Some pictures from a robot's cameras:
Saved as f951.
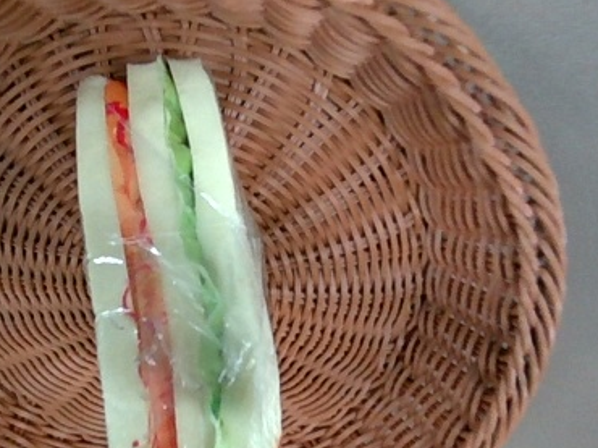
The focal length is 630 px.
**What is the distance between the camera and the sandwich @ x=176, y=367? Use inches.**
7.0 in

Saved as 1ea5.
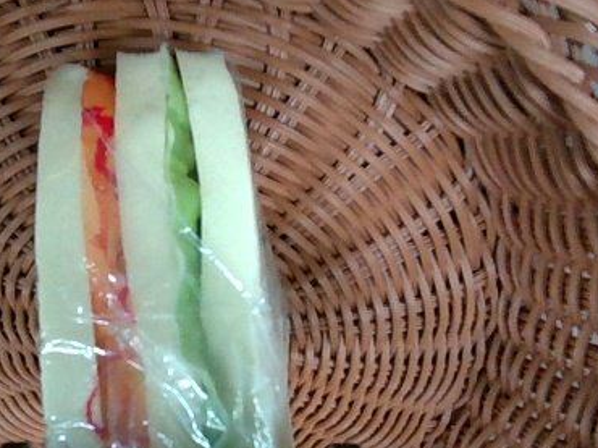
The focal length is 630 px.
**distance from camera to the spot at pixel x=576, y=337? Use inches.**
7.2 in

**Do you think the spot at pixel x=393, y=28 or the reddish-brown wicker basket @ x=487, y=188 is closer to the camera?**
The spot at pixel x=393, y=28

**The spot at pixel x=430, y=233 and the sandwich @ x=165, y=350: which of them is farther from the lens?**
The spot at pixel x=430, y=233

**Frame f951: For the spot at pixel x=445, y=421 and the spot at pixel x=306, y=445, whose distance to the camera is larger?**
The spot at pixel x=306, y=445

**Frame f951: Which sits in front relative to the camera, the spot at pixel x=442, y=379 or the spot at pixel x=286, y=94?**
The spot at pixel x=286, y=94

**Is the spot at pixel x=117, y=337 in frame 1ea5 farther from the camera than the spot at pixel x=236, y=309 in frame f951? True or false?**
False

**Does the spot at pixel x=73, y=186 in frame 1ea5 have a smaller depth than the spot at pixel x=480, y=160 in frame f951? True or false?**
True

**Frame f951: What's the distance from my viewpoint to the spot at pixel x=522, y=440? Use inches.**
13.3 in

